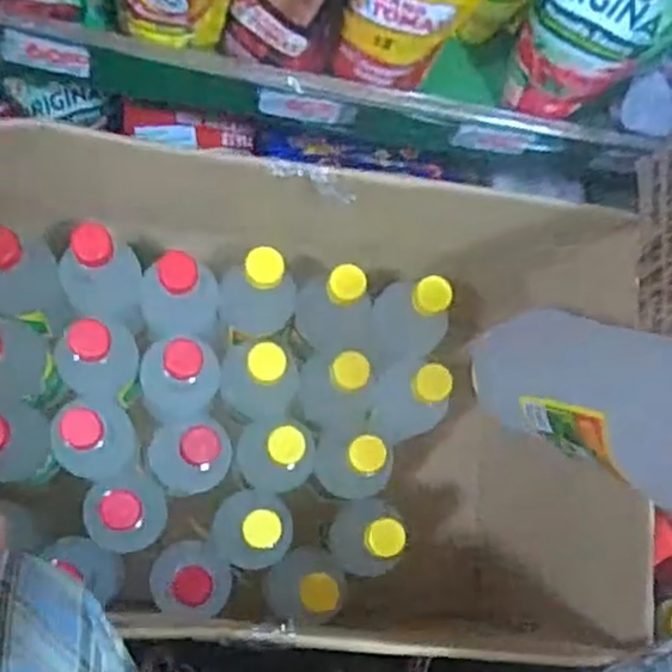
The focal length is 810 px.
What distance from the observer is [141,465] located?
0.64 meters

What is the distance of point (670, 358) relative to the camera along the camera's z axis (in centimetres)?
44.1

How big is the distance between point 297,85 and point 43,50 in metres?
0.15

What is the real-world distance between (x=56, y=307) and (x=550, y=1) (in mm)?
425

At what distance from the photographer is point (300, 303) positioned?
695 millimetres

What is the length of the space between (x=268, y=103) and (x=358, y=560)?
0.35 meters

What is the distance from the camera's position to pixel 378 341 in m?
0.70

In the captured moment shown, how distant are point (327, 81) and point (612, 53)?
0.16 metres

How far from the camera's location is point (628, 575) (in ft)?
1.75

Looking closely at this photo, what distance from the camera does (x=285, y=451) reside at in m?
0.59

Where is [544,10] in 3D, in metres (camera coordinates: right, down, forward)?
(0.114, -0.174, 0.486)

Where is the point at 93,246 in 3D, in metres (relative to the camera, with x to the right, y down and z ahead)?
(-0.177, -0.061, 0.603)

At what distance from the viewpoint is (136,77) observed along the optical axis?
0.70 metres

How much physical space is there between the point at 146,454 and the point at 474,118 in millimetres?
350

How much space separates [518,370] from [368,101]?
7.40 inches

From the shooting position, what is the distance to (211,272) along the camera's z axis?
675 millimetres

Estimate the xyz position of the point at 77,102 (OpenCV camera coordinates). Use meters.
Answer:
(-0.206, -0.179, 0.674)

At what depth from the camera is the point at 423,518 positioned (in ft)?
2.56
